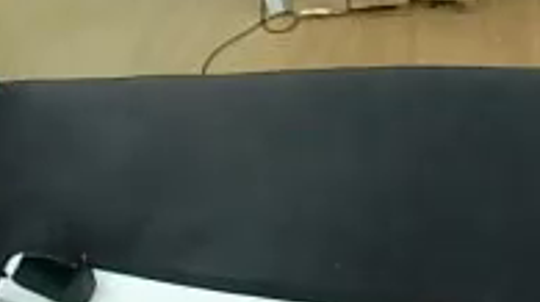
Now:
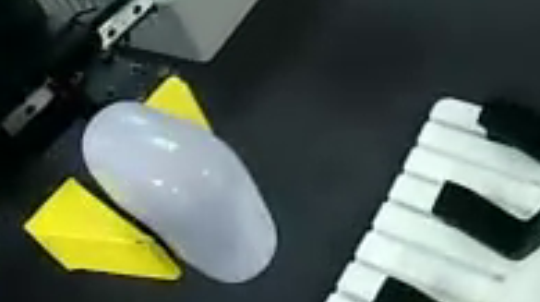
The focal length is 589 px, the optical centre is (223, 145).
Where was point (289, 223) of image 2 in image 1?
out of view
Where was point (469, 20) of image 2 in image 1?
[65, 172]
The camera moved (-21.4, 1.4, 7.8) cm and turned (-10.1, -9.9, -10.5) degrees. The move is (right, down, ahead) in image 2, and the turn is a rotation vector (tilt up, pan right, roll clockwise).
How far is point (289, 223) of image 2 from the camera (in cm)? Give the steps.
Same point in image 1: out of view, so can't triangulate
Depth: about 33.9 cm
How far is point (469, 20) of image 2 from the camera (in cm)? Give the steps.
Same point in image 1: (65, 172)
Lens distortion: too large to triangulate
Depth: about 38.3 cm
